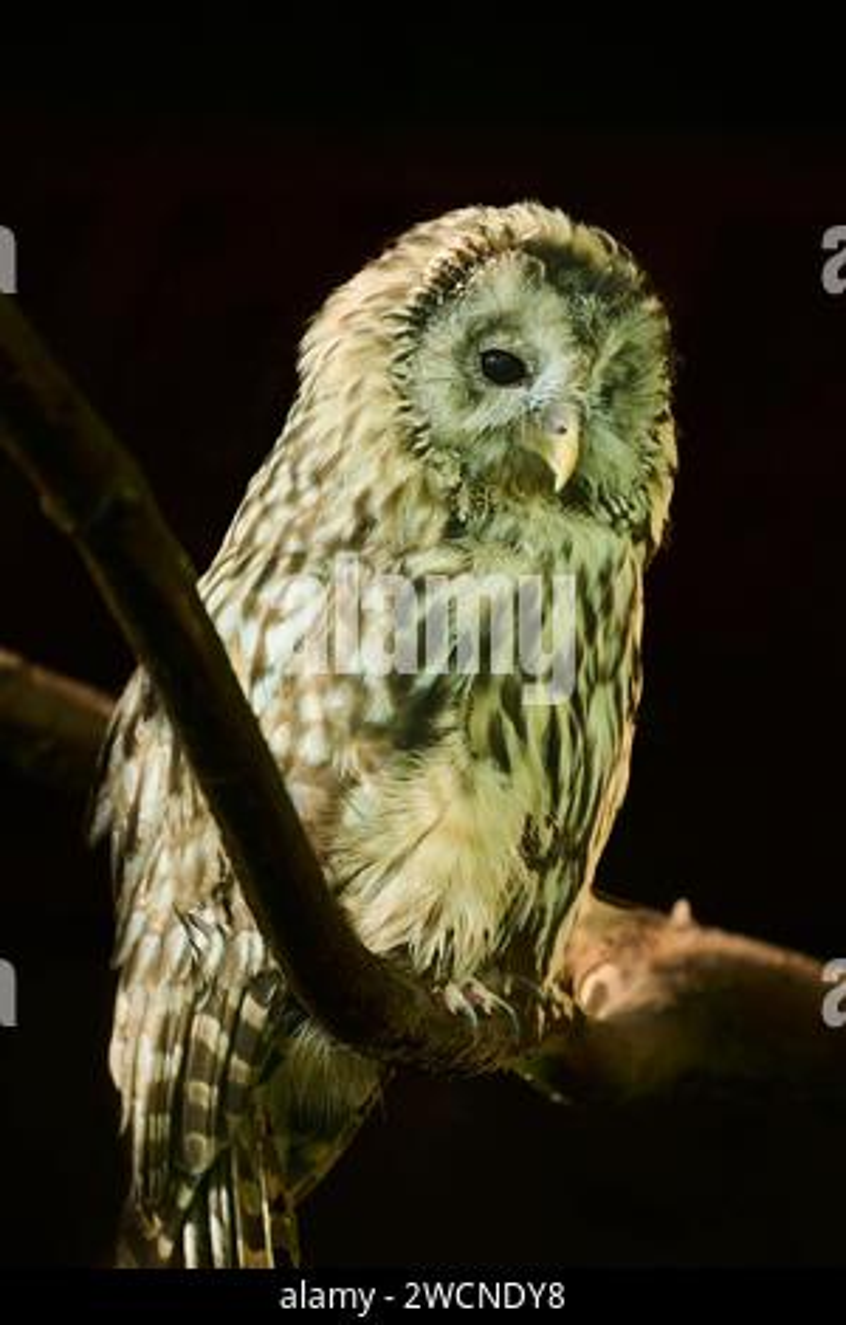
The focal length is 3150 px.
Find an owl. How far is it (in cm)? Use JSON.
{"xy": [393, 694], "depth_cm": 135.1}
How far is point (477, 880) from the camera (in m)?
1.370
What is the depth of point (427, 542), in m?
1.366
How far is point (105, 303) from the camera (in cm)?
150.9
